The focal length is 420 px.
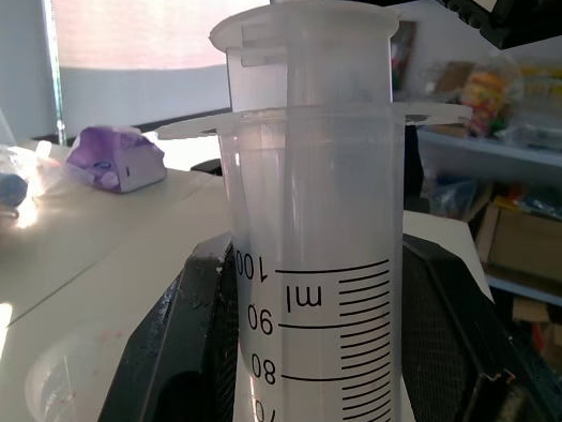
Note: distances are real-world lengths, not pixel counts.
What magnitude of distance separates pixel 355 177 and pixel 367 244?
0.013 m

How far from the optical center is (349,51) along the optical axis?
78mm

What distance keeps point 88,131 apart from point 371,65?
630mm

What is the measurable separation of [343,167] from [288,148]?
0.41 inches

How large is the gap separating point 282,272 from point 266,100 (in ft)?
0.107

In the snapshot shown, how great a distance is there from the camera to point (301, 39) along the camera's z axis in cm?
7.6

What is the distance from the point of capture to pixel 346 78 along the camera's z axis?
7.9cm

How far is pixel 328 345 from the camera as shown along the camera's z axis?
8.0 centimetres

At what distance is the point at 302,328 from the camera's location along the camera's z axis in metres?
0.080

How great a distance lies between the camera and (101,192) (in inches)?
23.09

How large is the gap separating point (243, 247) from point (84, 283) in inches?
14.18

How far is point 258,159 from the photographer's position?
3.11 inches

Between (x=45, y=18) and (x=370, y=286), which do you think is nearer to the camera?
(x=370, y=286)

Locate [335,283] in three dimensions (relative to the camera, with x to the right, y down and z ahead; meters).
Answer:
(0.010, 0.013, 0.078)

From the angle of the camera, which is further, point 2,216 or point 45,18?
point 45,18

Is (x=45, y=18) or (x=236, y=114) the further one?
(x=45, y=18)

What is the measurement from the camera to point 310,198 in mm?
77

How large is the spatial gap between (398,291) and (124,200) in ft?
1.772

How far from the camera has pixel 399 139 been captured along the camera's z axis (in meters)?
0.083

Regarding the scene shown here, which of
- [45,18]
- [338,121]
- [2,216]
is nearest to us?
[338,121]

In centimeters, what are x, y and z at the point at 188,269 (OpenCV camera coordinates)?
(-1.8, 1.1, 8.1)

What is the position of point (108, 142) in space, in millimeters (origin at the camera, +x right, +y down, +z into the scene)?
(-251, -99, 616)

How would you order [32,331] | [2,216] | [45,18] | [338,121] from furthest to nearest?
[45,18] → [2,216] → [32,331] → [338,121]
